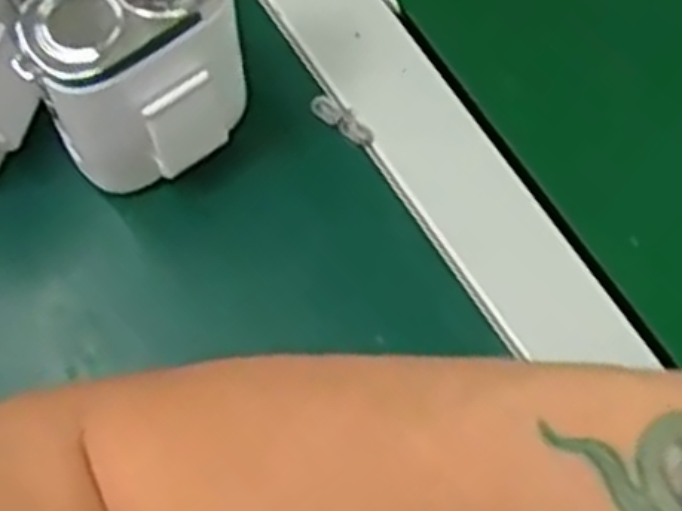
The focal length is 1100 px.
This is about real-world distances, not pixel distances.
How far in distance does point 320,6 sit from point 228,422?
0.688ft

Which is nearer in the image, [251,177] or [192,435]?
[192,435]

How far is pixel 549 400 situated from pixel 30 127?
0.234 metres

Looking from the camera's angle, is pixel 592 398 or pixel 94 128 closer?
pixel 592 398

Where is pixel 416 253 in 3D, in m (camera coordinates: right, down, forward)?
(0.032, -0.001, 0.462)

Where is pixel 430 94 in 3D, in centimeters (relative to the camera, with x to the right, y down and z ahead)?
(3.4, -6.2, 42.5)

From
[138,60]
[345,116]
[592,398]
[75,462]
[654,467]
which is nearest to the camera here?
[654,467]

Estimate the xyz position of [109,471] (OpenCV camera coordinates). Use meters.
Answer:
(-0.058, 0.054, 0.276)

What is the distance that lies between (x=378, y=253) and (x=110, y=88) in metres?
0.152

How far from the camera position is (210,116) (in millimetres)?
375

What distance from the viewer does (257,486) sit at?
0.265 meters

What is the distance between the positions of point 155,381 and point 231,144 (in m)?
0.137

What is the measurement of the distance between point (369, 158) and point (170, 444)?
0.173 m

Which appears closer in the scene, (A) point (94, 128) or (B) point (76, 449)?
(B) point (76, 449)

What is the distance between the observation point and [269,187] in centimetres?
42.0

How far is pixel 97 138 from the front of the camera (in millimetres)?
370

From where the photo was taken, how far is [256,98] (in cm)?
40.2

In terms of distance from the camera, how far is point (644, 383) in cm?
22.0

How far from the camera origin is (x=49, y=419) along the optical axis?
28.4 cm

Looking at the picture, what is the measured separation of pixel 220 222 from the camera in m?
0.428

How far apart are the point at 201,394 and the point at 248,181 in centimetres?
14.5

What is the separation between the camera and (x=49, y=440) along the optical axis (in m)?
0.279

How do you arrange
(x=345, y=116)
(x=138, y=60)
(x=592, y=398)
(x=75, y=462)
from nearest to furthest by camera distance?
(x=592, y=398) < (x=75, y=462) < (x=138, y=60) < (x=345, y=116)
